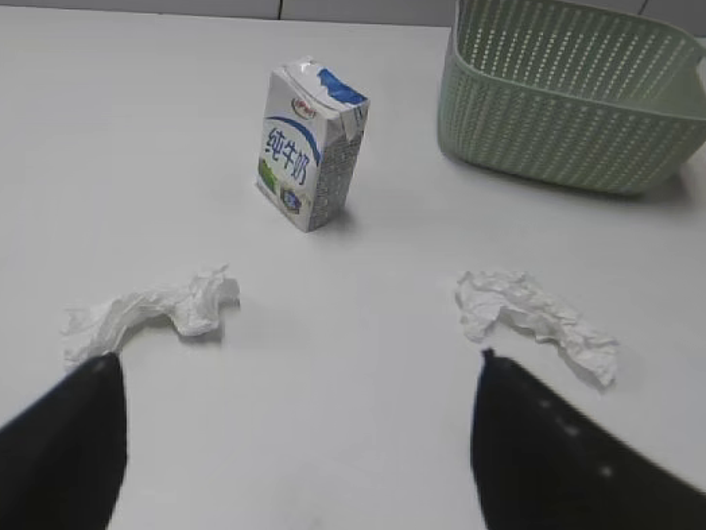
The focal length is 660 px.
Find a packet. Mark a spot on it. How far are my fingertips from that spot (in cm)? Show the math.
Where the fingertips would meet: at (296, 401), depth ≈ 12.0 cm
Packet: at (311, 146), depth ≈ 42.7 cm
Forward = object depth − fingertip depth = 42.7 − 12.0 = 30.7 cm
Right of the fingertips ≈ 1.5 cm
Down from the fingertips ≈ -8.4 cm
Distance = √(forward² + right² + down²) = √(30.7² + 1.5² + (-8.4)²) = 31.9 cm
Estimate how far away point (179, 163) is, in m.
0.513
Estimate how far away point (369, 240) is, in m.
0.475
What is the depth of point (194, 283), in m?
0.408
